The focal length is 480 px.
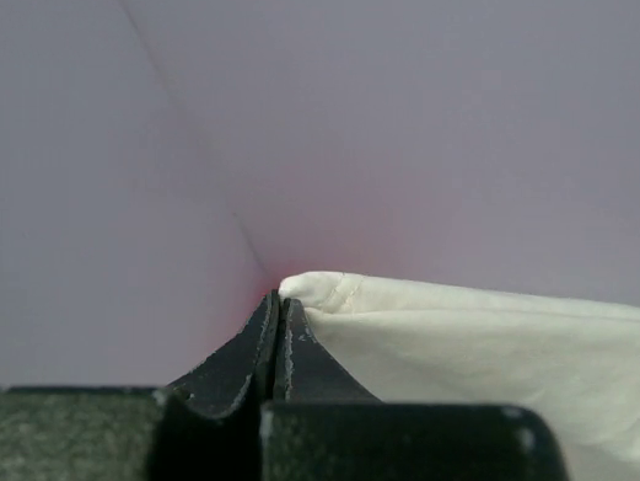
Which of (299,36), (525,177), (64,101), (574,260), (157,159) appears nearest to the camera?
(64,101)

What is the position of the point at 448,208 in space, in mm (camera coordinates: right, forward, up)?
(117, 444, 29)

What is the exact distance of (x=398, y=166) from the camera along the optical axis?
411 mm

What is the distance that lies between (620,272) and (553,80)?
253 millimetres

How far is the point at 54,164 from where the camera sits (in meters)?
0.261

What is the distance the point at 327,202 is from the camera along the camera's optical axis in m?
0.464

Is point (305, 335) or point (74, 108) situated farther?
point (74, 108)

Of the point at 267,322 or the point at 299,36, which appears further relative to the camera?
the point at 299,36

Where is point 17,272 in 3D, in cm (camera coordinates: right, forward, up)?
(-15.4, 23.8, -1.6)

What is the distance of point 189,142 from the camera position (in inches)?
16.14

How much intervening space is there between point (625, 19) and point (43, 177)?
34.2cm

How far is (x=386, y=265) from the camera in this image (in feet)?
1.763

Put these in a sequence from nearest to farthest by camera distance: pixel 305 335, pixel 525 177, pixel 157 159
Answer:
pixel 305 335 < pixel 157 159 < pixel 525 177

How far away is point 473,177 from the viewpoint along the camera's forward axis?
16.03 inches

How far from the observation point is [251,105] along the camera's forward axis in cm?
37.9

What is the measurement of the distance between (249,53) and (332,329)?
0.250 m

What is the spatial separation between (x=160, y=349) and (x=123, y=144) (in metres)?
0.158

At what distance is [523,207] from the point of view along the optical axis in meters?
0.427

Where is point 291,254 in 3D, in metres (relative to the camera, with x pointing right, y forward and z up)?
(-0.033, 0.550, -0.016)

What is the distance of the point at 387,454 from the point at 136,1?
36.2 centimetres

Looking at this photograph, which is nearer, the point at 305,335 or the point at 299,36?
the point at 305,335

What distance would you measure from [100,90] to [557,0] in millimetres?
279

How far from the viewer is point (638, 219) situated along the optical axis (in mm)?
419
